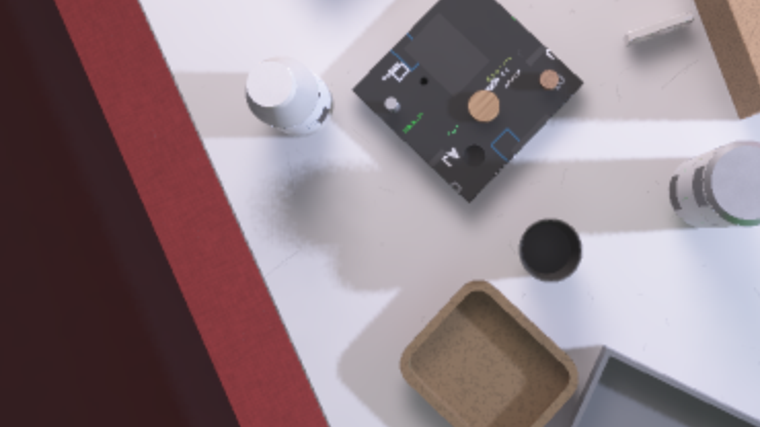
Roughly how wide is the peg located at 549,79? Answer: 1.3 cm.
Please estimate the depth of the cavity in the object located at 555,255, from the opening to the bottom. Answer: 5.9 cm.
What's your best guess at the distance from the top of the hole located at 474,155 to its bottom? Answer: 0.6 cm.
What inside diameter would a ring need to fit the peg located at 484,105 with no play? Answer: 2.3 cm.
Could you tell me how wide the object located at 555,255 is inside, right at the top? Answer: 4.1 cm.
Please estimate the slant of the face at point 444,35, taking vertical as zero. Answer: 90°.
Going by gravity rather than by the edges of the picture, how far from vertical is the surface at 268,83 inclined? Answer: 90°.
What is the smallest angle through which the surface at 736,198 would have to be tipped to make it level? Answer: 0°.
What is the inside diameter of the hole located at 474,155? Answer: 1.6 cm.
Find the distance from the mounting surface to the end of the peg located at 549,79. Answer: 1.1 cm.
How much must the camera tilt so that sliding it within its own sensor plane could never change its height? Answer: 7°.
